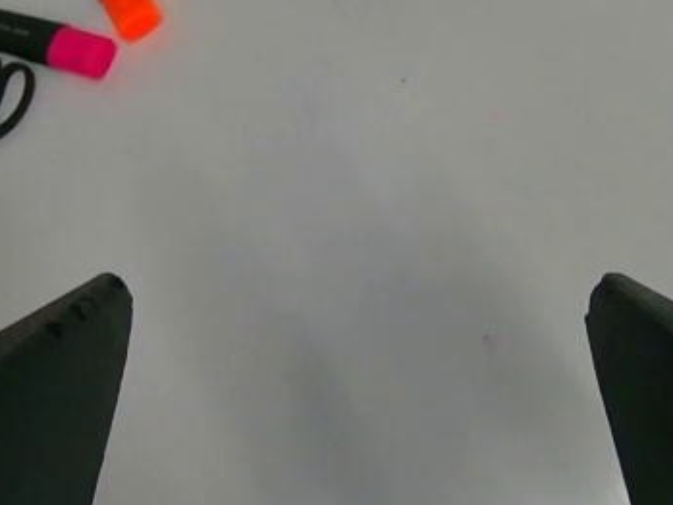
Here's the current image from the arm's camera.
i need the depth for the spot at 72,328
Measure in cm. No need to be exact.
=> 12 cm
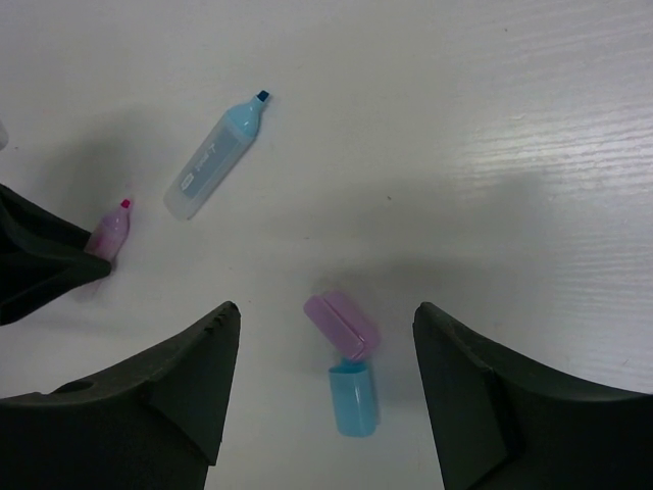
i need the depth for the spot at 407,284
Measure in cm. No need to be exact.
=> 22 cm
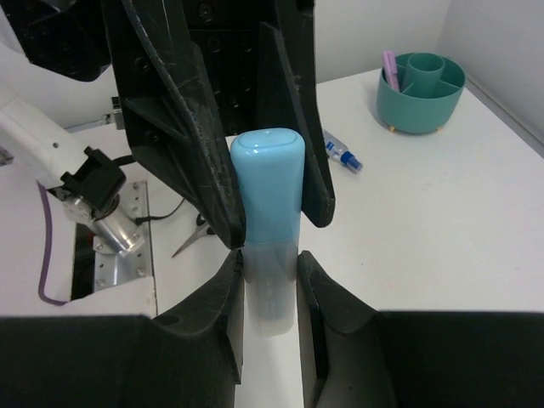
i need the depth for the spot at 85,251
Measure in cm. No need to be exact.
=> 55 cm
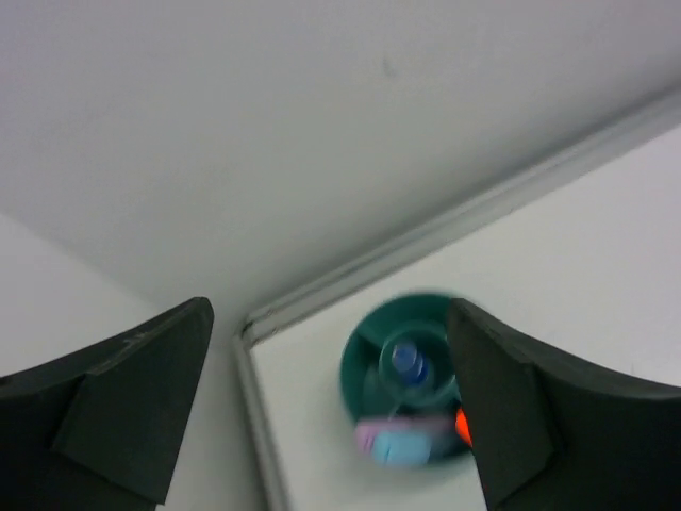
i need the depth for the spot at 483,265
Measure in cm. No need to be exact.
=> 47 cm
